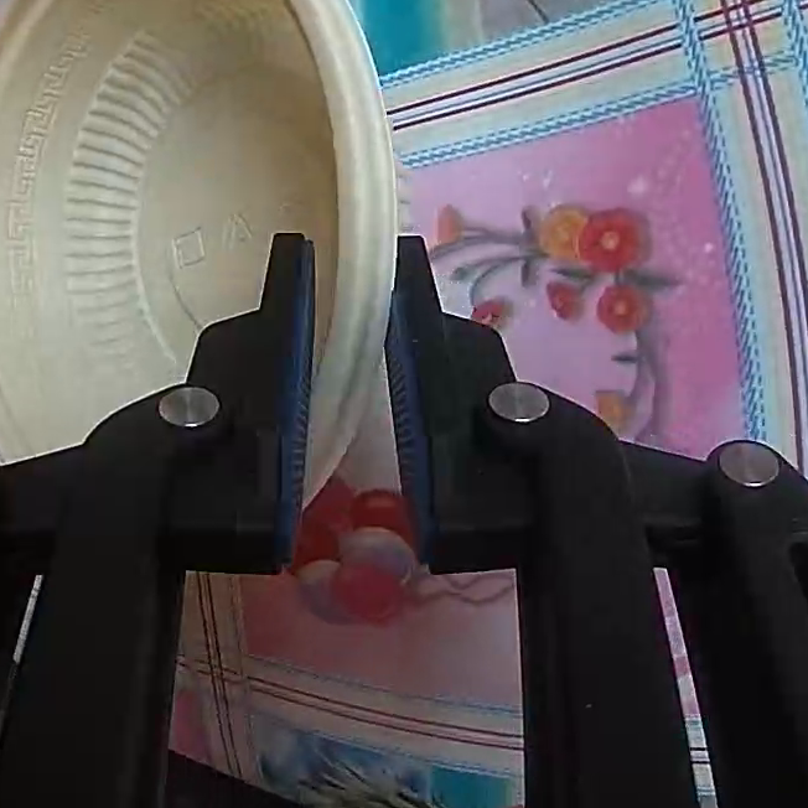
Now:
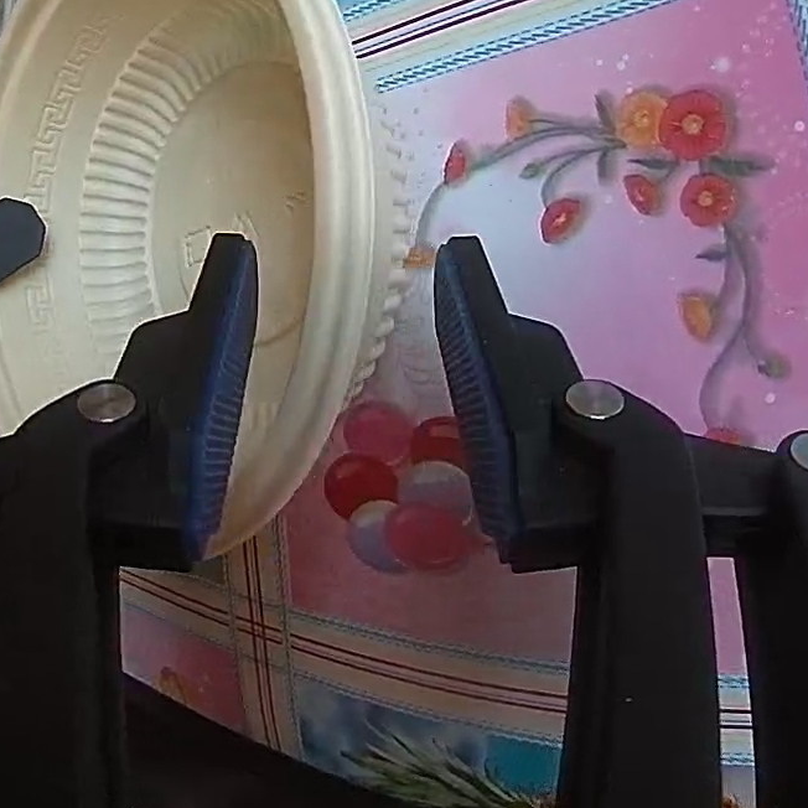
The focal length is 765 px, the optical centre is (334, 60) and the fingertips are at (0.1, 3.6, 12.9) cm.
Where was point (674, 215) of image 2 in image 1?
[591, 321]
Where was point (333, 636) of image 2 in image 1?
[287, 678]
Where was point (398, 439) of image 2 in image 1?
[340, 507]
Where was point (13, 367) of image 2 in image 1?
[10, 396]
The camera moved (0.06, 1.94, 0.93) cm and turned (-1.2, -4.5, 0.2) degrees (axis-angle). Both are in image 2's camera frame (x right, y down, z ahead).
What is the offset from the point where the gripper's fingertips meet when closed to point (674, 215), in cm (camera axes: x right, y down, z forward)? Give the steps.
Same point in image 1: (591, 321)
Lens distortion: too large to triangulate
Depth ≈ 11.7 cm
Right of the camera ≈ 5.7 cm
Down from the camera ≈ 2.6 cm
Offset = (right, down, depth) − fingertips = (5.7, 2.6, 11.7) − (0.1, 3.6, 12.9) = (5.6, -1.0, -1.2) cm
If I closed now, would that point be between the fingertips? no
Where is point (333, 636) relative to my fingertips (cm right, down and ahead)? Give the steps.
Same point in image 1: (287, 678)
Lens distortion: too large to triangulate
Depth ≈ 13.9 cm
Right of the camera ≈ 0.0 cm
Down from the camera ≈ 13.2 cm
Offset = (right, down, depth) − fingertips = (0.0, 13.2, 13.9) − (0.1, 3.6, 12.9) = (-0.1, 9.6, 1.0) cm
If I closed now, would that point be between the fingertips? no
